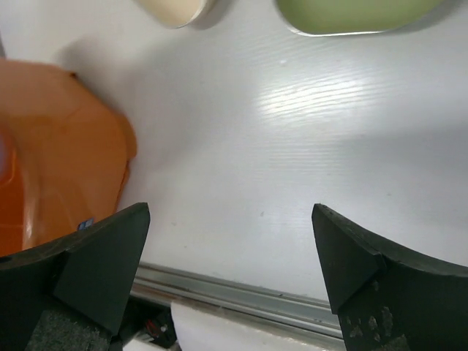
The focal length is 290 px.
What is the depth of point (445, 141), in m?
0.240
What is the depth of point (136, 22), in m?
0.383
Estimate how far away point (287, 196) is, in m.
0.333
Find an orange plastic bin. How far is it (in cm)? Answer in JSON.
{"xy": [67, 148], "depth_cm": 34.5}
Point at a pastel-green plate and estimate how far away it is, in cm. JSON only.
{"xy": [314, 17], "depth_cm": 26.1}
